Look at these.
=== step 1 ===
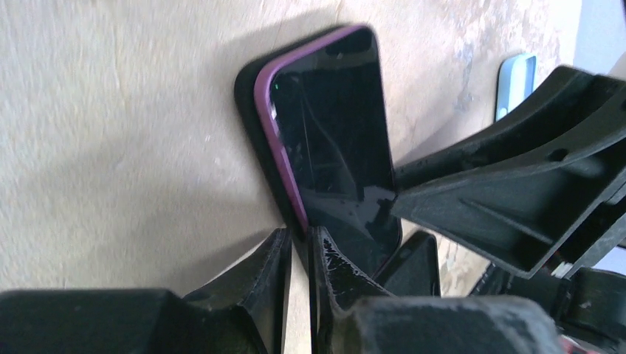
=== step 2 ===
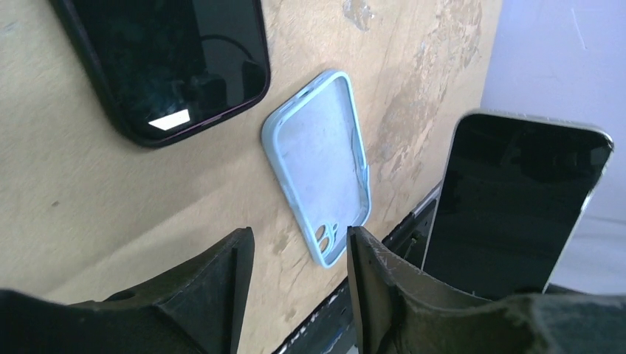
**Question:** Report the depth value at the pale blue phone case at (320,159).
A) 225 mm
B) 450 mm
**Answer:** A

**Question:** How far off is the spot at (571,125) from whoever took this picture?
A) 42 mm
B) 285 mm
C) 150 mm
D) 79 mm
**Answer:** C

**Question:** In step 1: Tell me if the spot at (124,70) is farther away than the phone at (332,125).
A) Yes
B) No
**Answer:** B

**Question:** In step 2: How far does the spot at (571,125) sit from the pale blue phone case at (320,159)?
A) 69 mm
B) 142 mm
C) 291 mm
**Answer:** B

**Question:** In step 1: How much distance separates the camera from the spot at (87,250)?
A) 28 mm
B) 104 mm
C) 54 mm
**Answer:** B

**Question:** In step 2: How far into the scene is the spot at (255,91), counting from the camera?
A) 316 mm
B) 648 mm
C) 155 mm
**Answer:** C

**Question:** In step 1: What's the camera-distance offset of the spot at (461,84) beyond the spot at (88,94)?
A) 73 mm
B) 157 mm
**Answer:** B

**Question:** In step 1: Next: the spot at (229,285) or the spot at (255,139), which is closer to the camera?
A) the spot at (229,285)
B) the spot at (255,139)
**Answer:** A

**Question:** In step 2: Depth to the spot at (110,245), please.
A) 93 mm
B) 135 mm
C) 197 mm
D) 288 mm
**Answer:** B

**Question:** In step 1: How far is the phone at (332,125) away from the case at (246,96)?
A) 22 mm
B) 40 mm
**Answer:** B

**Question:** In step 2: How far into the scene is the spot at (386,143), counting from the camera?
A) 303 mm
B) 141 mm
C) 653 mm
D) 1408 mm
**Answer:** A

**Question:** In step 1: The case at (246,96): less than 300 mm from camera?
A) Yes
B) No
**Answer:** A

